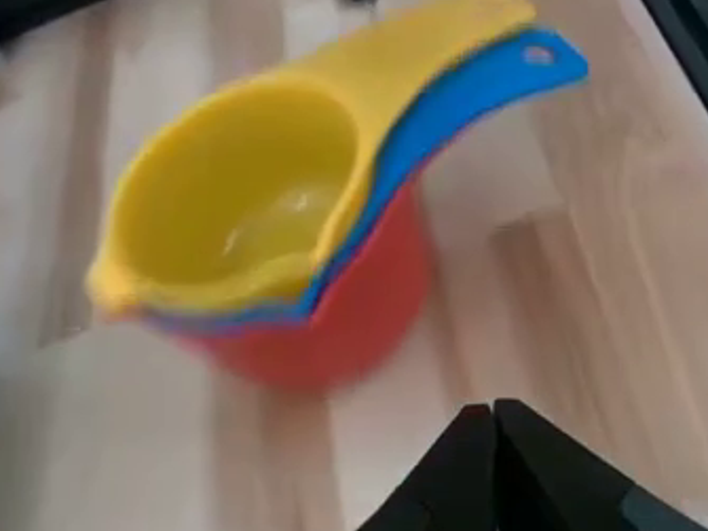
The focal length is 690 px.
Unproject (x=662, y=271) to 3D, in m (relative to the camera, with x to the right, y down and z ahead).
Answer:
(0.089, 0.002, 0.190)

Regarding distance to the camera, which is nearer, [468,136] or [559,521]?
[559,521]

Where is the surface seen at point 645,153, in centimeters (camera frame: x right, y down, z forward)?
(9.4, -3.6, 21.4)

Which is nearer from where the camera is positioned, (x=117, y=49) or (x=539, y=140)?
(x=539, y=140)

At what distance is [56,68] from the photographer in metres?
0.37

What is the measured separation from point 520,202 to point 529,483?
0.16 meters

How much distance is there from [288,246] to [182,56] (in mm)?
157

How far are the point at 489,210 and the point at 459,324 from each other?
42 millimetres

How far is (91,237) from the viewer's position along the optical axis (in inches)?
11.37

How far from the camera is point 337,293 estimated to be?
0.559 ft

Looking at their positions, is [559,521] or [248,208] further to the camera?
[248,208]

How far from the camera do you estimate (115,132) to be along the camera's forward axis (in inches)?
12.69

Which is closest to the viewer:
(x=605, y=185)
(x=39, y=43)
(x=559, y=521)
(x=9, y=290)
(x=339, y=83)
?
(x=559, y=521)

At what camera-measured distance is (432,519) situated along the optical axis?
64 mm

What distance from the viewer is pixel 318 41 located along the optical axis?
306 millimetres

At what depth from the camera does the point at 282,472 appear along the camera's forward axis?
0.20 m

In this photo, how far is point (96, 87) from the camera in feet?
1.14

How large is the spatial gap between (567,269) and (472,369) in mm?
42

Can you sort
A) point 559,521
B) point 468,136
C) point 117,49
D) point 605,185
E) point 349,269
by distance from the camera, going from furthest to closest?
point 117,49, point 468,136, point 605,185, point 349,269, point 559,521

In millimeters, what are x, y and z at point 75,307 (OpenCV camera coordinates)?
(-105, 17, 270)

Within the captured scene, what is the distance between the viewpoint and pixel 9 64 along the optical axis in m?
0.39

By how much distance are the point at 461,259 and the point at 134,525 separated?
0.13 m

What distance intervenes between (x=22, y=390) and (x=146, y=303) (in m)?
0.11
